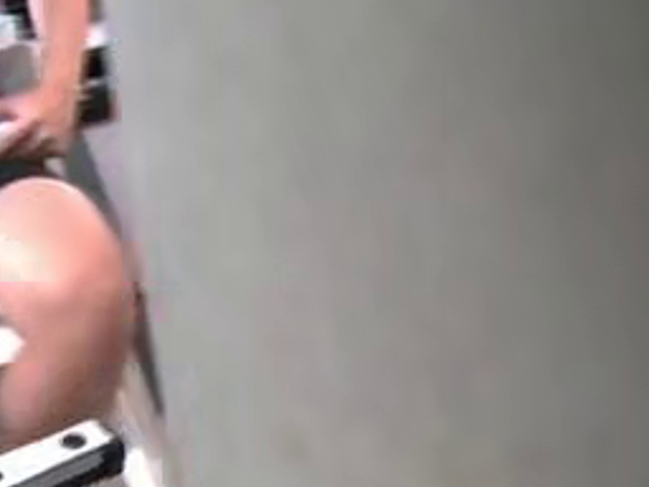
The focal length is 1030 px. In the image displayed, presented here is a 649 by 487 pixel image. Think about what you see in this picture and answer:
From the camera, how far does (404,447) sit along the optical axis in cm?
5.1

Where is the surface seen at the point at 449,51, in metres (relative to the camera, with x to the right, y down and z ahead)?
(0.006, -0.008, 0.045)

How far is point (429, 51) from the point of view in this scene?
0.147ft

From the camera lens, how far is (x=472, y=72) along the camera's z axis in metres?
0.045

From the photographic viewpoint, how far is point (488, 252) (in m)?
0.047

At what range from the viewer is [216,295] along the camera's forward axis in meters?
0.055

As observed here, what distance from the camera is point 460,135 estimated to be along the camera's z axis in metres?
0.046

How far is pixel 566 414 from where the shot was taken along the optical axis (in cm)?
4.8

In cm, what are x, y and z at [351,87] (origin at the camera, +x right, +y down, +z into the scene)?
(0.1, -0.7, 4.7)

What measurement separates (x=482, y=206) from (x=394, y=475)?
1.5 cm

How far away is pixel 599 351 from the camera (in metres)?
0.046

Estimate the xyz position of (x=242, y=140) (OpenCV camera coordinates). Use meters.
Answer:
(-0.004, -0.005, 0.051)

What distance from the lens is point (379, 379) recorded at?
0.165 ft
